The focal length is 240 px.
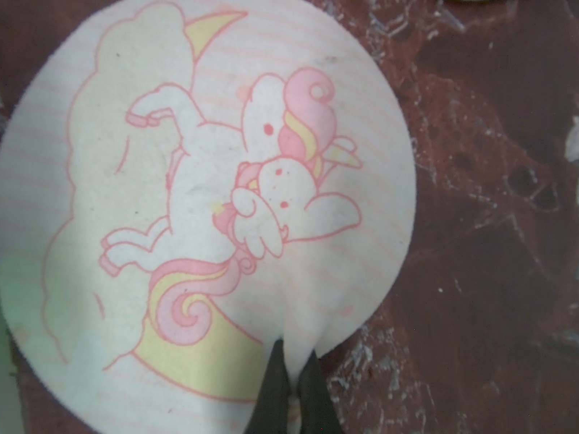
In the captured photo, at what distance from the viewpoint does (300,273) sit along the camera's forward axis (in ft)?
0.315

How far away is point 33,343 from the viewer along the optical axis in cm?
9.4

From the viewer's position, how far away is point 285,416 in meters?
0.063

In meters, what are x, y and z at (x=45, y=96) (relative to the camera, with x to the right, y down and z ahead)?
(-0.094, -0.044, 0.094)

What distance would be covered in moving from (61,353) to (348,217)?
0.397 ft

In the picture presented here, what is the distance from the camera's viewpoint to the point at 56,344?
0.310 ft

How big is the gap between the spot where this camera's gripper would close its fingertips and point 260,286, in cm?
2.7

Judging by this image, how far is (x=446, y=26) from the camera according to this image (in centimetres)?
9.9

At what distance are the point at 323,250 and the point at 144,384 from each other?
0.277ft

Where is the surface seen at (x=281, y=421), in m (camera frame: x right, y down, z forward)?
(-0.002, 0.048, 0.062)

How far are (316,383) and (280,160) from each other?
0.072 m

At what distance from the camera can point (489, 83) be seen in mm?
100

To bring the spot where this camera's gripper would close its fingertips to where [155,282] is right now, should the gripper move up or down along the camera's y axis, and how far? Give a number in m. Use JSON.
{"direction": "up", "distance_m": 0.026}

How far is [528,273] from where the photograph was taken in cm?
10.1

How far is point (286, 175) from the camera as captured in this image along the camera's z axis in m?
0.096

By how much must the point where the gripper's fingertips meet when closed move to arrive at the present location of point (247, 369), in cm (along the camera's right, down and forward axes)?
(-1.8, 0.6, 0.1)

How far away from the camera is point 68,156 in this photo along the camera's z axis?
0.310 ft

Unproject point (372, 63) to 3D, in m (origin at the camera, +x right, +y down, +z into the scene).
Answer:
(0.034, -0.058, 0.098)

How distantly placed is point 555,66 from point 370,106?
81mm

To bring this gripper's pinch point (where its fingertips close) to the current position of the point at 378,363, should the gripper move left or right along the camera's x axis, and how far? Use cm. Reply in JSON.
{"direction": "right", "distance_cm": 3.5}

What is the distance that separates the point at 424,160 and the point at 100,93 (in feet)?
0.430

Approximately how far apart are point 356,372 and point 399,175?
0.076 m
